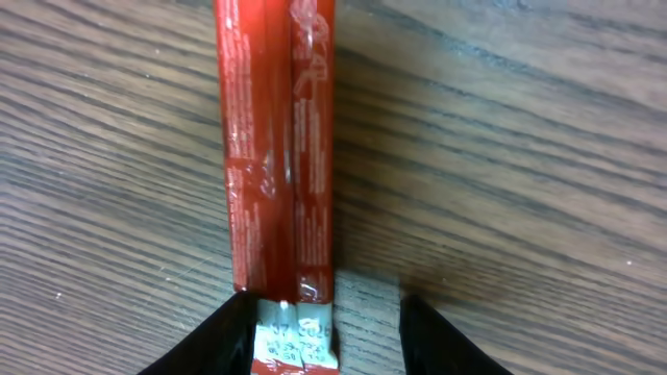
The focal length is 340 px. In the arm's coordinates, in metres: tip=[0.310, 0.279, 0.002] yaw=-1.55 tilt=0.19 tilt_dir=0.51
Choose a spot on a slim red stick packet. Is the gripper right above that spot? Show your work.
Slim red stick packet: at (279, 147)
Going straight down, the gripper lands at: (331, 302)
Error right in the image ≈ -0.014 m
Error up in the image ≈ 0.045 m
Image right, in the arm's axes = (cos(yaw), sin(yaw)) = (cos(-1.55), sin(-1.55)) = (0.021, -1.000)
Image up, in the arm's axes = (-sin(yaw), cos(yaw)) = (1.000, 0.021)
Move = error right × image right + error up × image up = -0.014 × (0.021, -1.000) + 0.045 × (1.000, 0.021) = (0.045, 0.015) m
New position = tip + move = (0.310, 0.279) + (0.045, 0.015) = (0.355, 0.294) m
Length of the move = √(0.045² + 0.015²) = 0.047 m
Lined up (within 0.02 m)? 0.047 ≥ 0.02, so no
